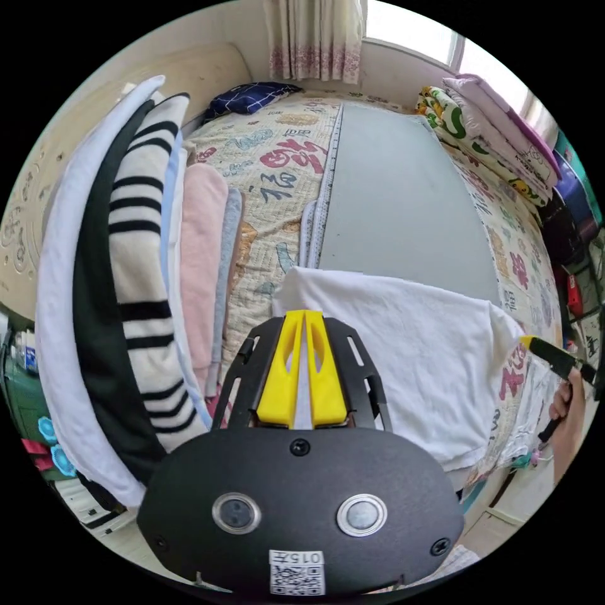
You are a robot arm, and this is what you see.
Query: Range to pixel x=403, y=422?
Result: 0.225 metres.
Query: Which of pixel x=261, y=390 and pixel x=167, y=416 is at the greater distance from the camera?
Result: Pixel x=167, y=416.
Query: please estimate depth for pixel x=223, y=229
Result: 0.259 metres.
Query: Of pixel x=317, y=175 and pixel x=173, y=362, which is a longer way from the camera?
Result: Pixel x=317, y=175.
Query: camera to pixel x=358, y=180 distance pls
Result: 0.340 metres.
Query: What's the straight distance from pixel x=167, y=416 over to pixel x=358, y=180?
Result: 0.511 metres.
